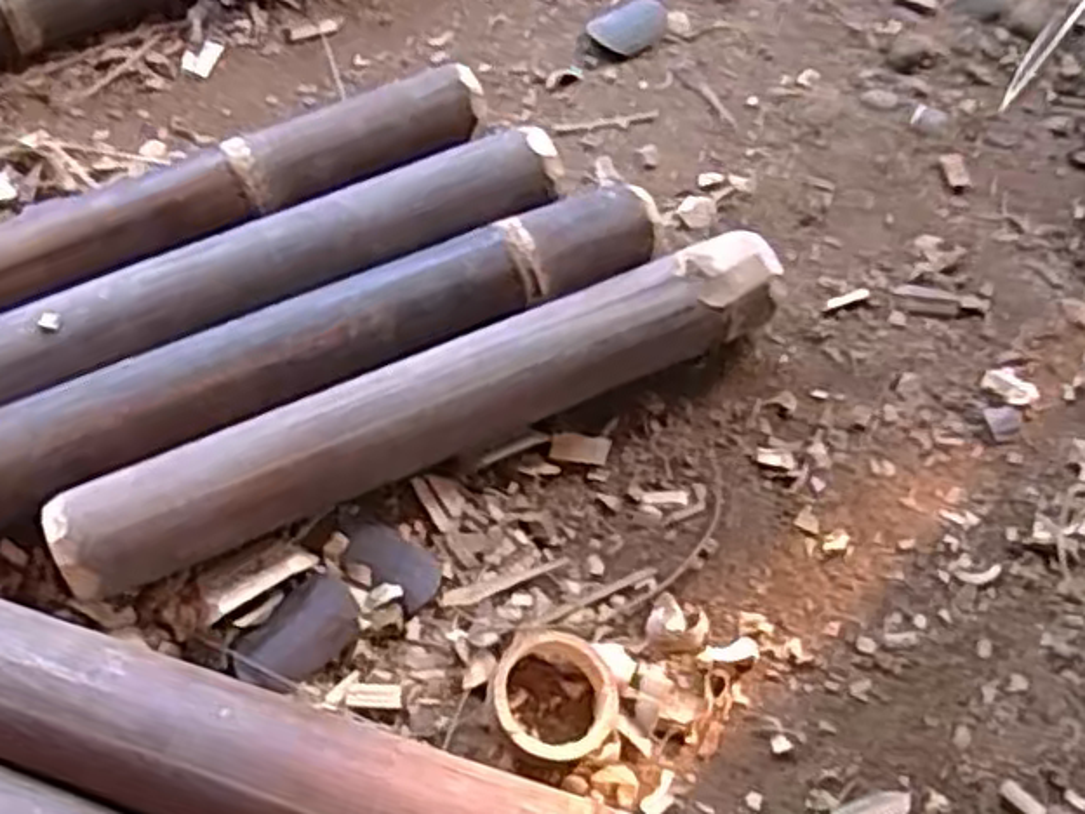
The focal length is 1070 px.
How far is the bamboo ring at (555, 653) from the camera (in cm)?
50.1
